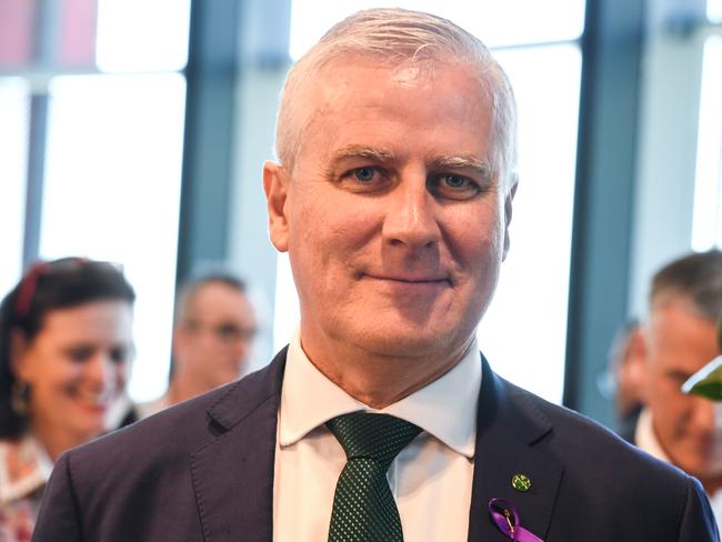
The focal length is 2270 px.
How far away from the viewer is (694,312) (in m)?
5.85

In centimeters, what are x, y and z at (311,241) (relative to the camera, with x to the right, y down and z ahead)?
(-8, -5, 356)

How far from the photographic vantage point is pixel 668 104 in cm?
1178

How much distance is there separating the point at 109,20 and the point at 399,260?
11273 millimetres

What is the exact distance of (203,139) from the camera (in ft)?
45.4

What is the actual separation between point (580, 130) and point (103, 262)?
516 cm

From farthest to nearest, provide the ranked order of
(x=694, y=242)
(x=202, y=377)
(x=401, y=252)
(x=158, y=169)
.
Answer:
(x=158, y=169), (x=694, y=242), (x=202, y=377), (x=401, y=252)

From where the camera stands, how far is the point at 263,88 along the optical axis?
14.1 m

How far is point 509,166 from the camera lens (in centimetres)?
371

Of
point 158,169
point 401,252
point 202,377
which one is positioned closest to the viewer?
point 401,252

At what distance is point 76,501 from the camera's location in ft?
12.0

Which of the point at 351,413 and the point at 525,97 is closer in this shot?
the point at 351,413

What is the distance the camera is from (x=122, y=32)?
14.4m

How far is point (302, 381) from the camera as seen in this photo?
146 inches

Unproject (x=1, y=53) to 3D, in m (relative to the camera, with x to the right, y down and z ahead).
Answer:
(-2.38, -1.44, 14.99)

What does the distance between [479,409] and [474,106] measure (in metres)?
0.51

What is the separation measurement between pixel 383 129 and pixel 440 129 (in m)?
0.09

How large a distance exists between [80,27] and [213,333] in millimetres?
5457

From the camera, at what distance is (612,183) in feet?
38.4

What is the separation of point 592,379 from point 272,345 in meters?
2.32

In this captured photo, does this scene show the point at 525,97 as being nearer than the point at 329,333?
No

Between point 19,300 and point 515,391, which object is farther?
point 19,300

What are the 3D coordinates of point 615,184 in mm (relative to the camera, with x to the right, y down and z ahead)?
(1314, -444, 11692)
